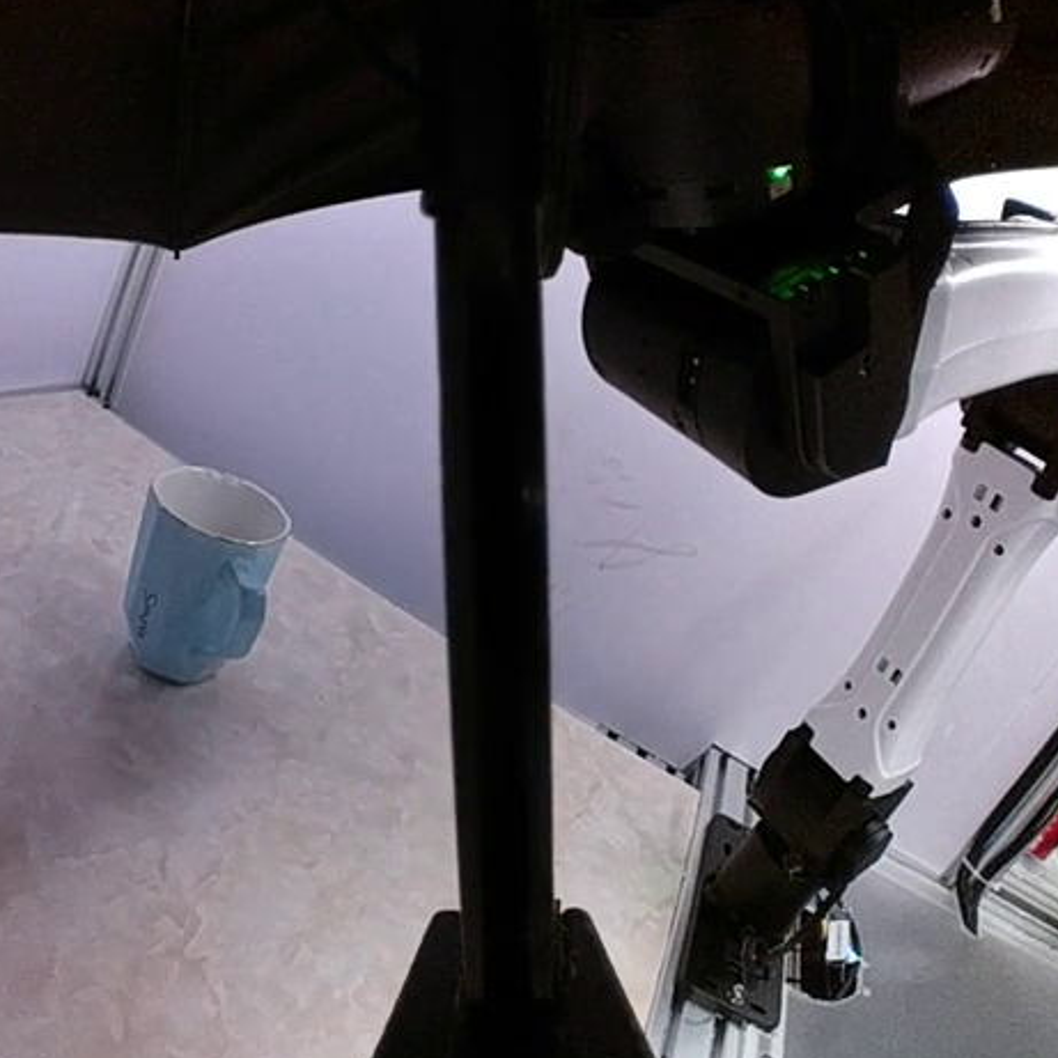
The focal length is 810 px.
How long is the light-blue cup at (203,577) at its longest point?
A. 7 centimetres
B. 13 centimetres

B

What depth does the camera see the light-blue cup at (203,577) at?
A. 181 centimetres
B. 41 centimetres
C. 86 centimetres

B

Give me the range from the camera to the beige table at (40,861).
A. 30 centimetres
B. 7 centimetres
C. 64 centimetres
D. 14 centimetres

A

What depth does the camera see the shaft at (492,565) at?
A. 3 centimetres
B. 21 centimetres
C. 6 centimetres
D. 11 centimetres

C

